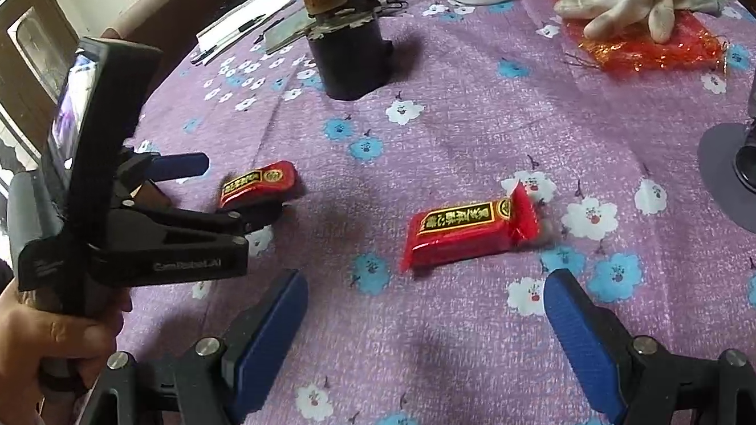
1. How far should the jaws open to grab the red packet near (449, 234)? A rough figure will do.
Roughly 26 mm.
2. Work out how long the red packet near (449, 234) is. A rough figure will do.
Roughly 62 mm.
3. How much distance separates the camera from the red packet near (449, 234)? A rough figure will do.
Roughly 157 mm.
